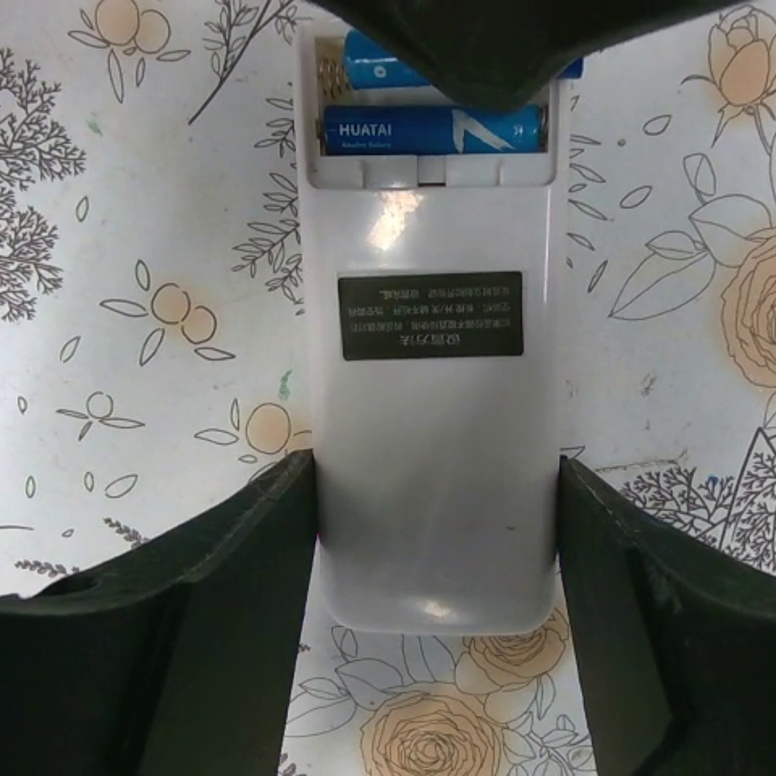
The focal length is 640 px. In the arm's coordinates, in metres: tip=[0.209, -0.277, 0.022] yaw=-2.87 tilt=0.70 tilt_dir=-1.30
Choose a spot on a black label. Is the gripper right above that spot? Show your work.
Black label: at (396, 316)
Spot straight below the gripper: (437, 470)
Gap right in the picture ~ -0.008 m
Gap up in the picture ~ 0.037 m
Picture right, in the arm's axes = (cos(yaw), sin(yaw)) = (cos(-2.87), sin(-2.87)) = (-0.963, -0.268)
Picture up, in the arm's axes = (-sin(yaw), cos(yaw)) = (0.268, -0.963)
Move = gap right * picture right + gap up * picture up = -0.008 * (-0.963, -0.268) + 0.037 * (0.268, -0.963) = (0.018, -0.033) m
Target = tip + move = (0.209, -0.277) + (0.018, -0.033) = (0.227, -0.310) m
Length of the move = sqrt(0.018**2 + (-0.033)**2) = 0.038 m
Lined up (within 0.02 m)? 0.038 >= 0.02, so no
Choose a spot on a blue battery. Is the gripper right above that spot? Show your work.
Blue battery: at (356, 130)
Spot straight below the gripper: (437, 470)
Gap right in the picture ~ -0.016 m
Gap up in the picture ~ 0.072 m
Picture right, in the arm's axes = (cos(yaw), sin(yaw)) = (cos(-2.87), sin(-2.87)) = (-0.963, -0.268)
Picture up, in the arm's axes = (-sin(yaw), cos(yaw)) = (0.268, -0.963)
Move = gap right * picture right + gap up * picture up = -0.016 * (-0.963, -0.268) + 0.072 * (0.268, -0.963) = (0.035, -0.065) m
Target = tip + move = (0.209, -0.277) + (0.035, -0.065) = (0.244, -0.342) m
Length of the move = sqrt(0.035**2 + (-0.065)**2) = 0.074 m
Lined up (within 0.02 m)? 0.074 >= 0.02, so no
